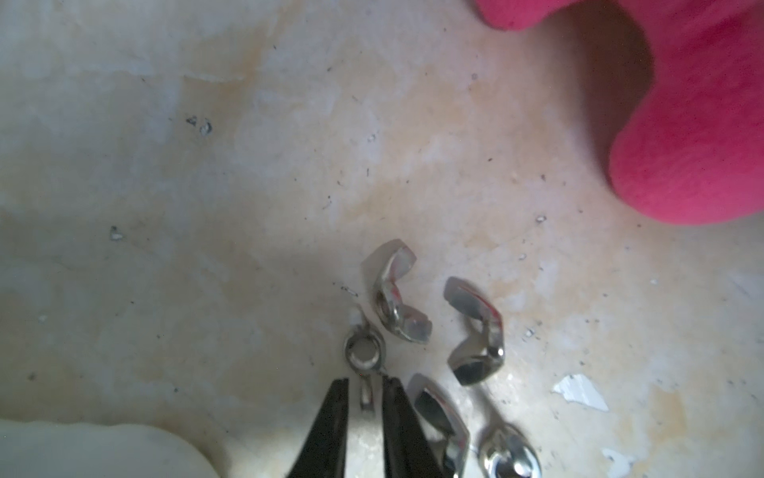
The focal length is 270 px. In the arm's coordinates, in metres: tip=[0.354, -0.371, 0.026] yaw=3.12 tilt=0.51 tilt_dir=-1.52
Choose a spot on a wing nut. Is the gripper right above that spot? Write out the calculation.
Wing nut: pixel (364, 355)
Spot straight below the gripper: (374, 382)
Offset right in the picture ≈ -0.003 m
Offset up in the picture ≈ 0.010 m
Picture right, in the arm's axes = (cos(yaw), sin(yaw)) = (cos(3.12), sin(3.12)) = (-1.000, 0.022)
Picture up, in the arm's axes = (-sin(yaw), cos(yaw)) = (-0.022, -1.000)
Move = offset right × picture right + offset up × picture up = -0.003 × (-1.000, 0.022) + 0.010 × (-0.022, -1.000) = (0.003, -0.010) m
Target = tip + move = (0.354, -0.371) + (0.003, -0.010) = (0.357, -0.381) m
Distance to move = √(0.003² + (-0.010)²) = 0.010 m
Lined up (within 0.02 m)? 0.010 < 0.02, so yes
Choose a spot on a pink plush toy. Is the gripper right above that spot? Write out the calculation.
Pink plush toy: pixel (682, 124)
Spot straight below the gripper: (374, 382)
Offset right in the picture ≈ 0.076 m
Offset up in the picture ≈ 0.075 m
Picture right, in the arm's axes = (cos(yaw), sin(yaw)) = (cos(3.12), sin(3.12)) = (-1.000, 0.022)
Picture up, in the arm's axes = (-sin(yaw), cos(yaw)) = (-0.022, -1.000)
Move = offset right × picture right + offset up × picture up = 0.076 × (-1.000, 0.022) + 0.075 × (-0.022, -1.000) = (-0.078, -0.073) m
Target = tip + move = (0.354, -0.371) + (-0.078, -0.073) = (0.276, -0.444) m
Distance to move = √((-0.078)² + (-0.073)²) = 0.107 m
Lined up (within 0.02 m)? 0.107 ≥ 0.02, so no
